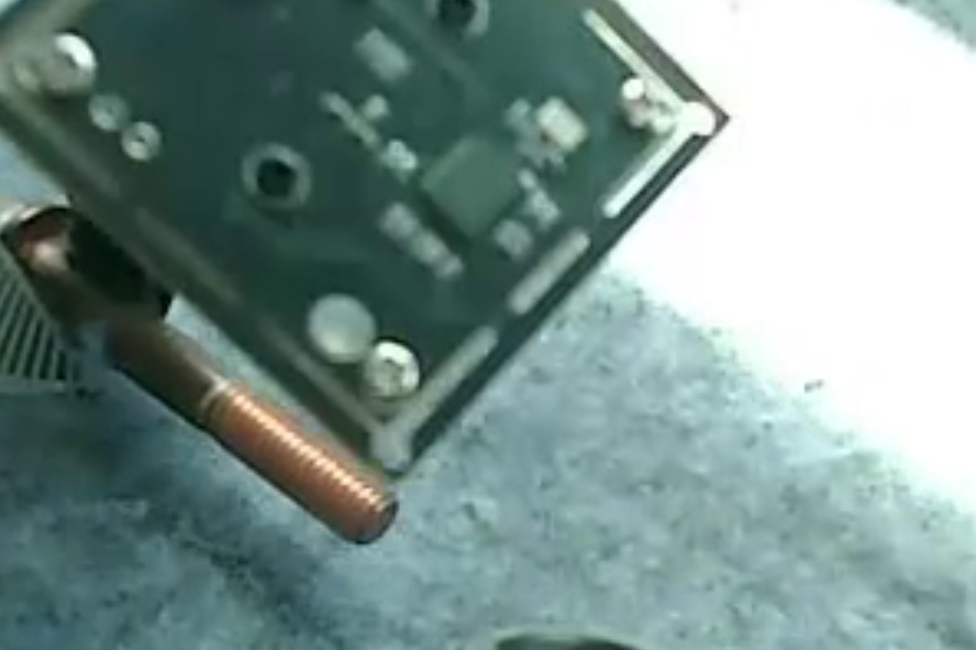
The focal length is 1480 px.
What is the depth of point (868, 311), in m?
0.251
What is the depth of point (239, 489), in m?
0.221
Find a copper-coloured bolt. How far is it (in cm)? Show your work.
Pixel: (305, 466)
Edge pixels: (18, 232), (381, 533)
Size in pixels = sqrt((381 - 18)^2 + (533 - 232)^2) = 472 px
Actual size ≈ 6.4 cm
Distance = focal length * actual size / size in pixels = 1480 * 6.4 / 472 = 20.1 cm
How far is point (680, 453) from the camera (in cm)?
23.3
